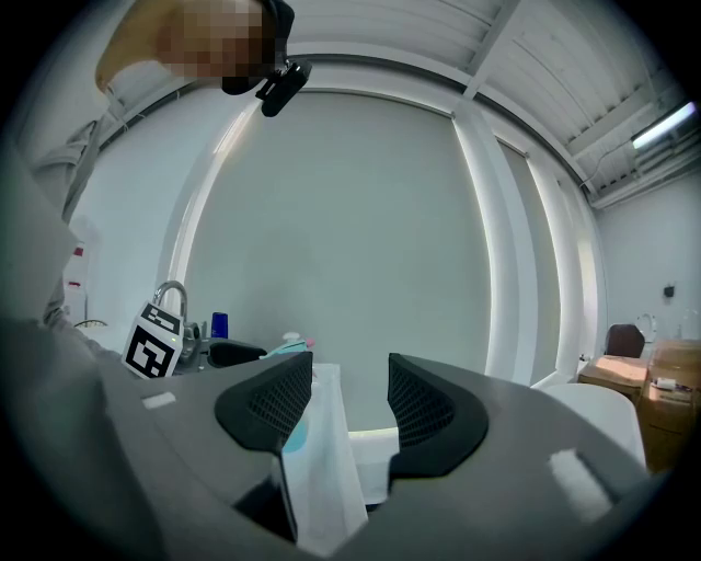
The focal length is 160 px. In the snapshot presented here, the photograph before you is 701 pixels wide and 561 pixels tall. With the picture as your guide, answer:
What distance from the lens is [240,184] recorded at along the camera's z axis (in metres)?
0.694

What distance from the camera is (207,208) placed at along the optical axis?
0.655 m

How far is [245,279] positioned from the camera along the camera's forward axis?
2.049 feet

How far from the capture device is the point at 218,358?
0.207 meters

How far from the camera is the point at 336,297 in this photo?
2.142ft

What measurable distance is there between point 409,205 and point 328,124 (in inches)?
29.36

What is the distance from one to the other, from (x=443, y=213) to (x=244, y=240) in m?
0.980

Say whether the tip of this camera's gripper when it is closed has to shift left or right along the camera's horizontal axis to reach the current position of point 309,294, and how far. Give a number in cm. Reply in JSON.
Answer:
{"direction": "left", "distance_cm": 16.1}

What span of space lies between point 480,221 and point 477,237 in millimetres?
117

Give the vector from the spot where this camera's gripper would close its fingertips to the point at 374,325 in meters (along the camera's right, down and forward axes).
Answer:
(0.097, 0.142, 0.542)

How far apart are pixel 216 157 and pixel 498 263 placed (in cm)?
163.2

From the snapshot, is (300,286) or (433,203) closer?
(300,286)

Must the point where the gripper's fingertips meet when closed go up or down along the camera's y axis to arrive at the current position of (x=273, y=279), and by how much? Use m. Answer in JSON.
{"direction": "up", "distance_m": 0.043}

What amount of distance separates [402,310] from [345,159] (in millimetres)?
813

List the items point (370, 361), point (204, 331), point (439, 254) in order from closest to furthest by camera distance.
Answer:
point (204, 331) < point (370, 361) < point (439, 254)

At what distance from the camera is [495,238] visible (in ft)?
2.356

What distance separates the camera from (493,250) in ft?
2.394

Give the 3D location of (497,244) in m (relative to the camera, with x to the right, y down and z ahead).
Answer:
(0.776, -0.173, 0.705)

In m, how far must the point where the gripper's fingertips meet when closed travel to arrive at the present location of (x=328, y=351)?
0.562

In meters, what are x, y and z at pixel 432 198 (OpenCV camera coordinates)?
(0.429, -0.421, 0.787)

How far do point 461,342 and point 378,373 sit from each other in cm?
42.4

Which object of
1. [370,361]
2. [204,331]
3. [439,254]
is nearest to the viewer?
[204,331]

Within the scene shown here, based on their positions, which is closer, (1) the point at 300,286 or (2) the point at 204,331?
(2) the point at 204,331

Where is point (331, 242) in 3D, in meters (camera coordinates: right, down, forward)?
(-0.086, -0.147, 0.688)

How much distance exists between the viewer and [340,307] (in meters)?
0.648

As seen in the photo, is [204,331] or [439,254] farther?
[439,254]

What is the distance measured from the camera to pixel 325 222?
2.300 feet
